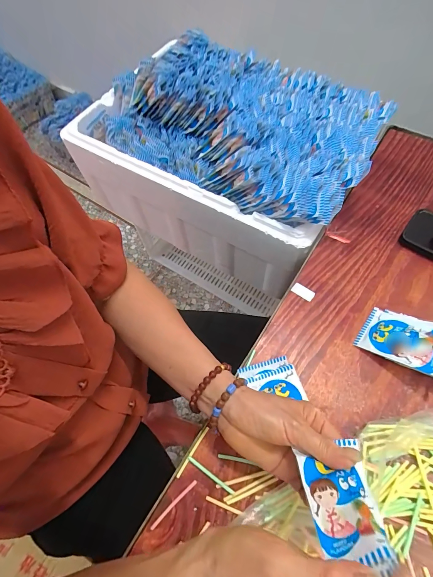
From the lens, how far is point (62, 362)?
10.83 inches

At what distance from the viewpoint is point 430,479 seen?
0.31 m

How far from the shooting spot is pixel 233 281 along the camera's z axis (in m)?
1.13

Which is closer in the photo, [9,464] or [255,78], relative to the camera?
[9,464]

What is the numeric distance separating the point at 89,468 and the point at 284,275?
427 mm

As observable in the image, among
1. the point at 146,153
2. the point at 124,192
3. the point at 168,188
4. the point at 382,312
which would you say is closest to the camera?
the point at 382,312

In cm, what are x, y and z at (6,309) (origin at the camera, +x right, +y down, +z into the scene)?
(-15.3, 1.6, 20.8)

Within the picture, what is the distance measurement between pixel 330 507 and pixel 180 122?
69.7 centimetres

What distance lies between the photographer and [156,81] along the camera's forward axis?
0.59 metres

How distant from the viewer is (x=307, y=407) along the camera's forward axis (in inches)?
11.16

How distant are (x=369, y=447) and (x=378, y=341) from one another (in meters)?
0.13

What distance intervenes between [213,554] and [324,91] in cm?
74.1

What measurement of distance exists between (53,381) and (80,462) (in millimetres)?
139

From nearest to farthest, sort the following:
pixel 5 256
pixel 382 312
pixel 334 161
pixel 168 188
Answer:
1. pixel 5 256
2. pixel 382 312
3. pixel 334 161
4. pixel 168 188

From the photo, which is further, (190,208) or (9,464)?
(190,208)

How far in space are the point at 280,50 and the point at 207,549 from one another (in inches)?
30.07

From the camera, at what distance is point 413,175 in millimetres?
528

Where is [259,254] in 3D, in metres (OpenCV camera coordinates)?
(0.081, -0.063, 0.542)

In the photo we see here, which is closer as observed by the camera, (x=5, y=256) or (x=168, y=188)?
(x=5, y=256)

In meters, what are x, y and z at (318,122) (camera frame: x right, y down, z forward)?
(0.187, -0.304, 0.531)

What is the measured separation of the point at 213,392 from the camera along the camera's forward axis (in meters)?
0.29

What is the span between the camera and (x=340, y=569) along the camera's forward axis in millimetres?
165

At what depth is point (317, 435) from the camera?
255 mm
